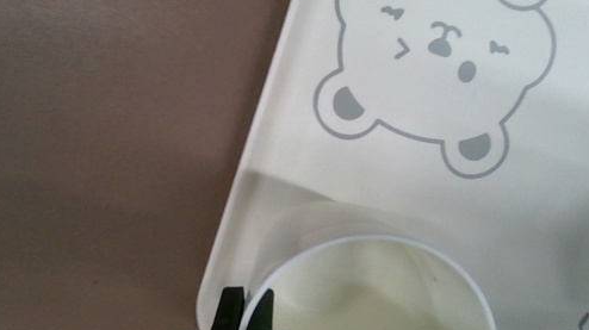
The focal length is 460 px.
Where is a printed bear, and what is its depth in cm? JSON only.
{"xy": [442, 57], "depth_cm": 20.7}
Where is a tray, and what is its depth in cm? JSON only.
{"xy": [456, 98], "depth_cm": 21.0}
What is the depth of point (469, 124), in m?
0.212
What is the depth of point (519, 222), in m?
0.219
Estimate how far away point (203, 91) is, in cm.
20.9
